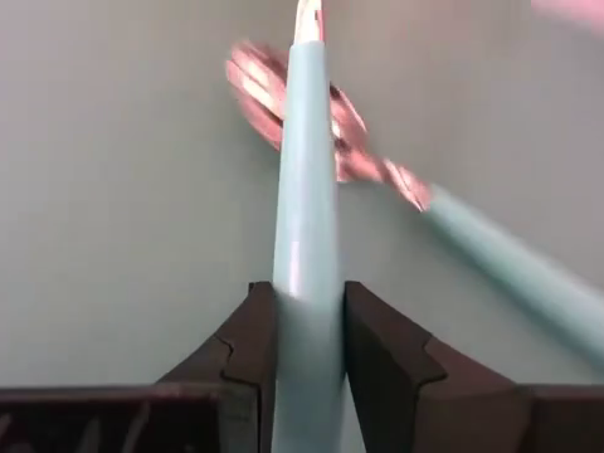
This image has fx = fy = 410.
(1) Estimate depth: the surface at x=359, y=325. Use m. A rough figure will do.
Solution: Its depth is about 0.09 meters.
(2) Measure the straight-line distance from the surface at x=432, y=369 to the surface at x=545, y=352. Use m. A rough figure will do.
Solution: Around 0.11 meters.
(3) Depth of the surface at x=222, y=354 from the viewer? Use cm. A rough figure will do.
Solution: 7 centimeters.
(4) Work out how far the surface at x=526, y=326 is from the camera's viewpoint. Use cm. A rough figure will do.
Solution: 15 centimeters from the camera.
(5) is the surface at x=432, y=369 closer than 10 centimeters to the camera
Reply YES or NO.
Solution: YES
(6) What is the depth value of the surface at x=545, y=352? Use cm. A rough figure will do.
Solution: Close to 15 centimeters.
